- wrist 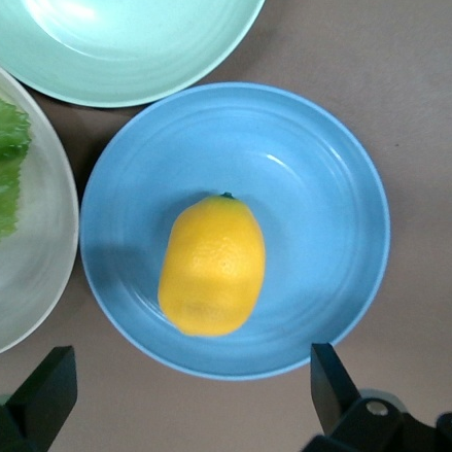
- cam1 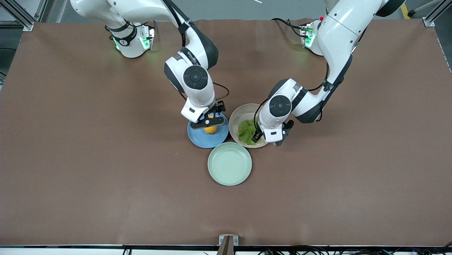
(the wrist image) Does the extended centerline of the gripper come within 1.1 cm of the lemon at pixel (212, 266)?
no

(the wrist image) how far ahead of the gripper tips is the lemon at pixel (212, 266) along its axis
Depth-wise, along the approach, the lemon at pixel (212, 266) lies in front of the fingers by 5.5 cm.

